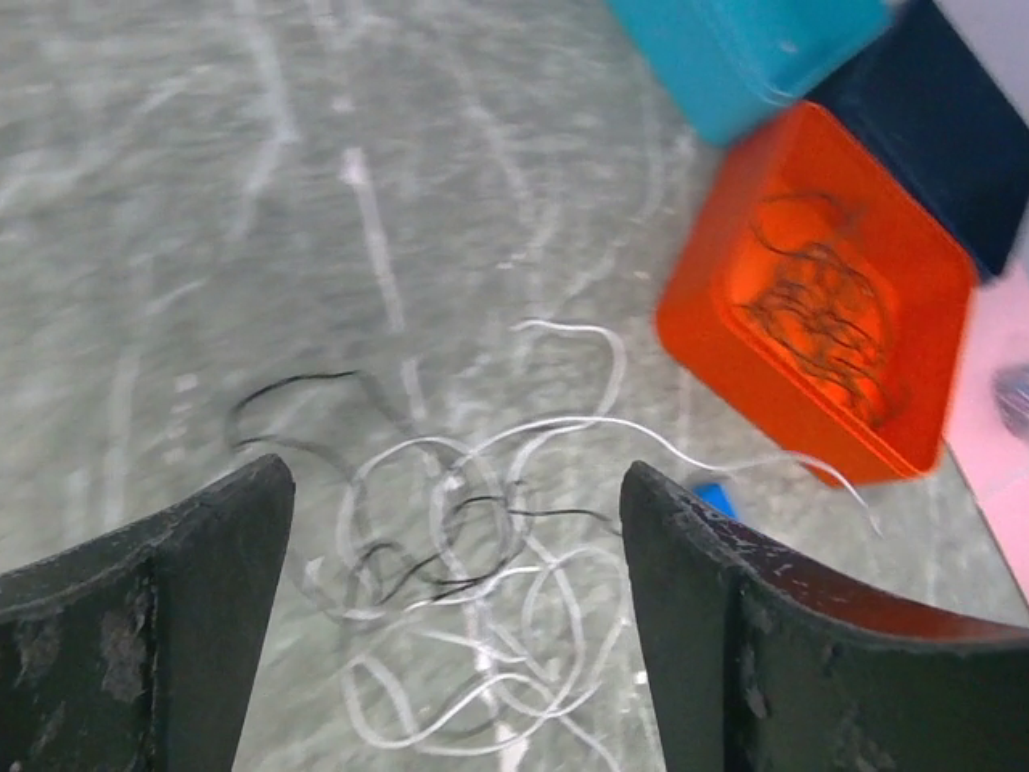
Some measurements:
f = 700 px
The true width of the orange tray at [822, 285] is 198 mm.
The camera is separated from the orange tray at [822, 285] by 483 mm.
